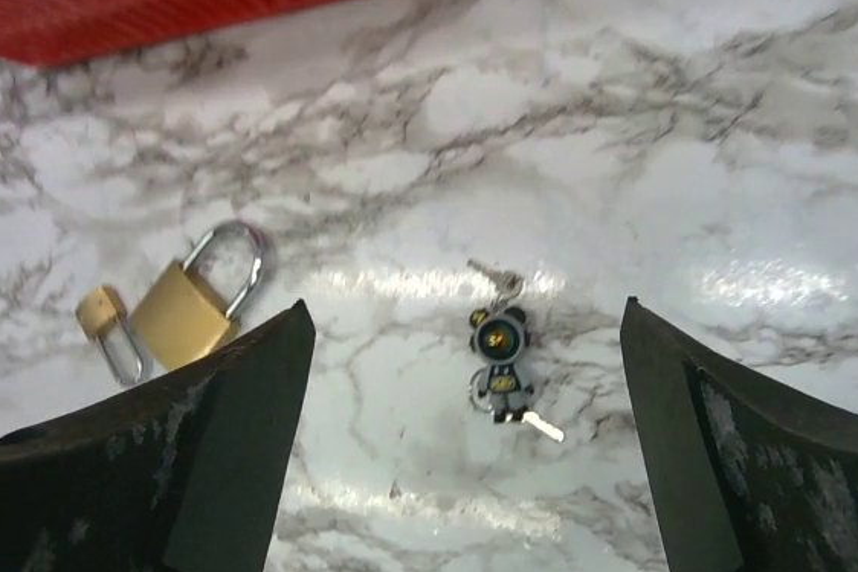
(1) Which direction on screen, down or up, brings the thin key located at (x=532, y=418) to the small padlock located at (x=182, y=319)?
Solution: Up.
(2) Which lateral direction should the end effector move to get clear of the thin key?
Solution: Left.
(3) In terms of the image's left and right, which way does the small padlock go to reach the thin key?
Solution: Right.
